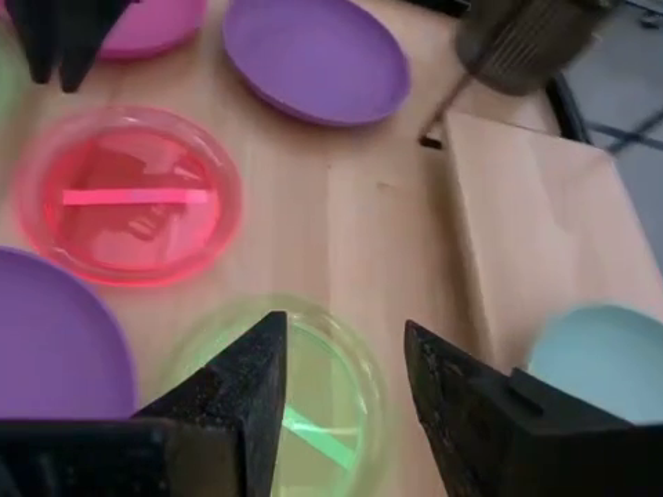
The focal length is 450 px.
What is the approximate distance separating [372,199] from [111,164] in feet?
0.700

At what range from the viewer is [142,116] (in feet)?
1.155

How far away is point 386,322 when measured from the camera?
13.56 inches

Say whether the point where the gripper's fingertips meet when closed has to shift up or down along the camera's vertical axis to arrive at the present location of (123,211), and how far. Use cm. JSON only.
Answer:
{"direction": "up", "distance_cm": 4.5}

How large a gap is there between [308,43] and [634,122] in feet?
7.686

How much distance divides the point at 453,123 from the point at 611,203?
0.164m

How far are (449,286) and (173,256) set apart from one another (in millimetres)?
223

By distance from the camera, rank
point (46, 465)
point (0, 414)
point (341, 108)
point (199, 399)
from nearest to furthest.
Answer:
1. point (46, 465)
2. point (199, 399)
3. point (0, 414)
4. point (341, 108)

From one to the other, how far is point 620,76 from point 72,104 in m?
2.797

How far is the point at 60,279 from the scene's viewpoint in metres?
0.252

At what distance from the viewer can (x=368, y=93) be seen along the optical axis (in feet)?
1.478

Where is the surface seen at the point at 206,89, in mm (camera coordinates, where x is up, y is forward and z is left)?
(141, 390, 111)

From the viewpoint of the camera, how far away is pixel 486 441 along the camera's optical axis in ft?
0.227

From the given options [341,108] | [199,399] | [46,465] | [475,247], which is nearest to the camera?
[46,465]

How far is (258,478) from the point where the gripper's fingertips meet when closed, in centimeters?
4.3

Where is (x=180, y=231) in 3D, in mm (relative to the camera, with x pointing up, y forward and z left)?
(12, 317, 110)

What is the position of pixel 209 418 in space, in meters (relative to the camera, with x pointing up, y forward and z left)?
(-0.022, 0.058, 0.016)

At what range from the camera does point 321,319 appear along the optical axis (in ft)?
1.069

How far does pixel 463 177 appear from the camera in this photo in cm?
38.5

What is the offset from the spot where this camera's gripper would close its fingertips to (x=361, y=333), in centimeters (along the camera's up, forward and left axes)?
(-4.3, 22.3, -1.9)

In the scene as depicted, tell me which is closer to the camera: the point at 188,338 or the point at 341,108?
the point at 188,338

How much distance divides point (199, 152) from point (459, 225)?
0.712 feet

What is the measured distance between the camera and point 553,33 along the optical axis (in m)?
0.477

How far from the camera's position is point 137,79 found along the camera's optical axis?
36.8 centimetres

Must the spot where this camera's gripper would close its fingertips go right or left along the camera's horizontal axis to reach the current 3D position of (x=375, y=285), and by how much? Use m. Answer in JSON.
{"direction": "right", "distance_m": 0.032}

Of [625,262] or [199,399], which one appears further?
[625,262]

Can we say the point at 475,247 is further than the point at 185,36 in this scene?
No
